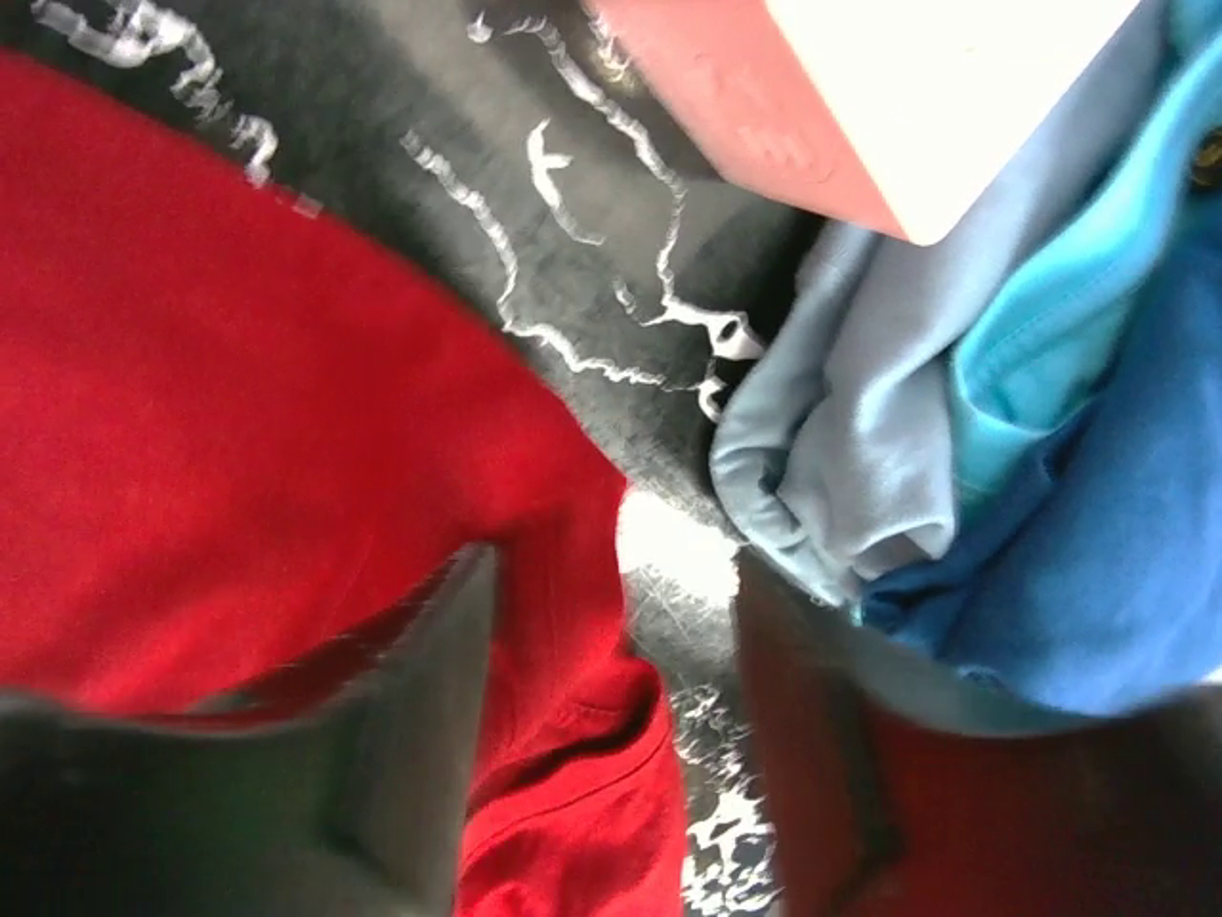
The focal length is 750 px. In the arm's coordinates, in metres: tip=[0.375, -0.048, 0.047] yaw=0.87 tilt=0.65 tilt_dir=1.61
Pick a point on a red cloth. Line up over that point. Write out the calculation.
Red cloth: pixel (260, 428)
Spot straight below the gripper: (609, 564)
Offset right in the image ≈ -0.056 m
Offset up in the image ≈ 0.030 m
Image right, in the arm's axes = (cos(yaw), sin(yaw)) = (cos(0.87), sin(0.87)) = (0.645, 0.764)
Image up, in the arm's axes = (-sin(yaw), cos(yaw)) = (-0.764, 0.645)
Move = offset right * image right + offset up * image up = -0.056 * (0.645, 0.764) + 0.030 * (-0.764, 0.645) = (-0.059, -0.023) m
New position = tip + move = (0.375, -0.048) + (-0.059, -0.023) = (0.316, -0.071) m
Length of the move = sqrt((-0.059)^2 + (-0.023)^2) = 0.063 m
Lined up before the move (within 0.02 m)? 0.063 >= 0.02, so no
